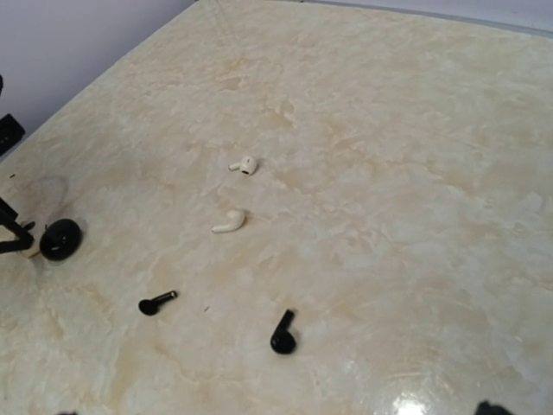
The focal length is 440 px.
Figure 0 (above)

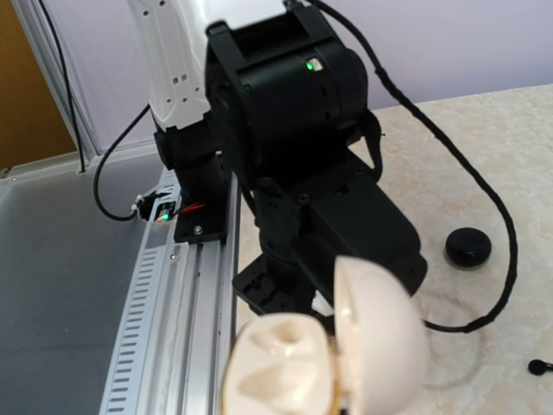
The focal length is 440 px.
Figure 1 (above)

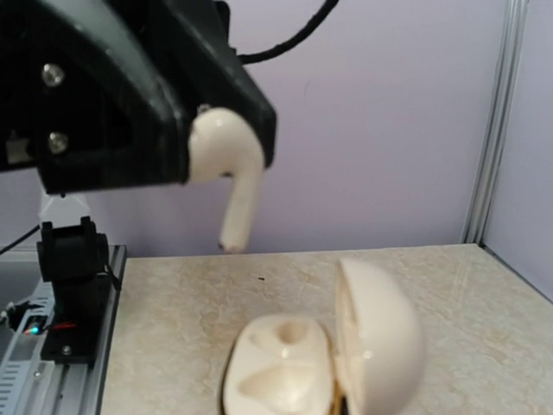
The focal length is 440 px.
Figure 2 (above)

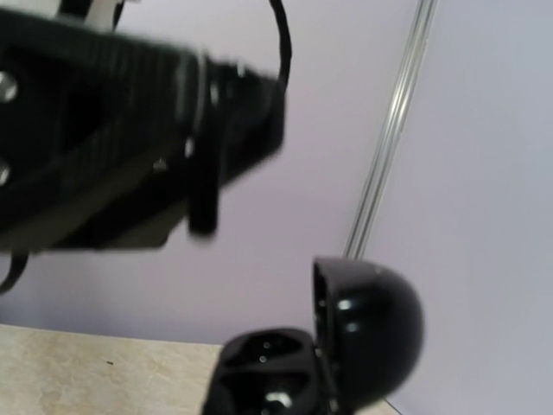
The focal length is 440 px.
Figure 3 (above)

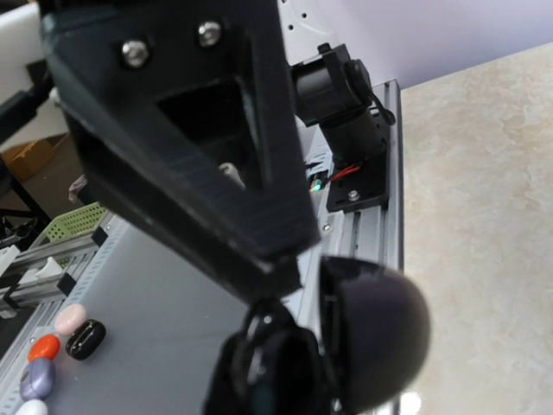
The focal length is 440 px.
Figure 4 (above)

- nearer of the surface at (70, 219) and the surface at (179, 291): surface at (179, 291)
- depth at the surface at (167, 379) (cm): 39.9
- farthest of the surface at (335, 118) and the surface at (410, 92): surface at (410, 92)
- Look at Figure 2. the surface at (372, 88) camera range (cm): 77.4
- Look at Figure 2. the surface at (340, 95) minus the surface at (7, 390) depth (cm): 33.2
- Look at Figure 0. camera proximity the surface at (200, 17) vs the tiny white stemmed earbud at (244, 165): tiny white stemmed earbud at (244, 165)
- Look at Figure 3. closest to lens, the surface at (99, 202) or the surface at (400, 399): surface at (99, 202)
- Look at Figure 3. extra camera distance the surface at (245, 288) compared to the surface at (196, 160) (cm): 81.5
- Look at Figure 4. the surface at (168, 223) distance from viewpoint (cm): 11.9
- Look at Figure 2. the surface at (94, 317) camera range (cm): 56.4
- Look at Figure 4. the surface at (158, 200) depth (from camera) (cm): 12.3
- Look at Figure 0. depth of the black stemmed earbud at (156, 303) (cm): 34.7
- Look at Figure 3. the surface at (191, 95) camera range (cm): 6.8
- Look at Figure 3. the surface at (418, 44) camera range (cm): 91.6
